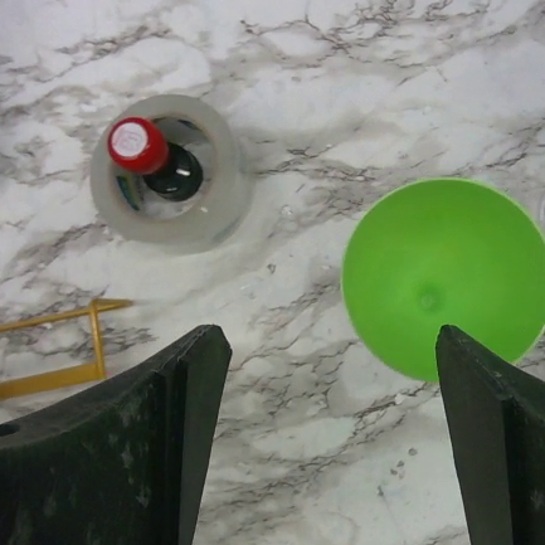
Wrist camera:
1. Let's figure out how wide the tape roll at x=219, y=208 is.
114 mm.
